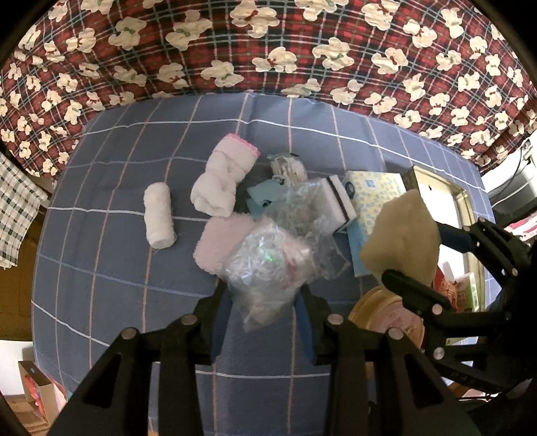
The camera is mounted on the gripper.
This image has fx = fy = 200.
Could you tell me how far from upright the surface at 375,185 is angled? 86 degrees
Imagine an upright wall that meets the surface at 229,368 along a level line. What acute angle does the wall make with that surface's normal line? 0 degrees
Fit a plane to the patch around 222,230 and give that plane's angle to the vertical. 88 degrees
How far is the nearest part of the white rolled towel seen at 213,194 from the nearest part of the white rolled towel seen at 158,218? 3 cm
